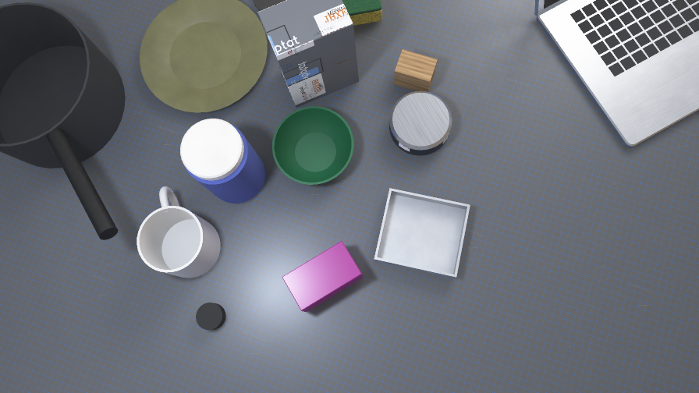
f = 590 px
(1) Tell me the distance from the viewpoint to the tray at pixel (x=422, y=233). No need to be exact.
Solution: around 0.80 m
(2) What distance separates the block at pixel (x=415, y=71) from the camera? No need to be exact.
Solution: around 0.81 m
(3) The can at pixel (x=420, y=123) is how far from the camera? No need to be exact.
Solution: around 0.80 m
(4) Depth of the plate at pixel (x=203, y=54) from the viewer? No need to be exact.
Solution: around 0.88 m
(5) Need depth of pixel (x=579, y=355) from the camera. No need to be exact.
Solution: around 0.76 m
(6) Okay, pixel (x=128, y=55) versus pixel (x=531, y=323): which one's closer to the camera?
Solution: pixel (x=531, y=323)
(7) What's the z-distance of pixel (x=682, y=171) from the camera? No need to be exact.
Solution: around 0.80 m
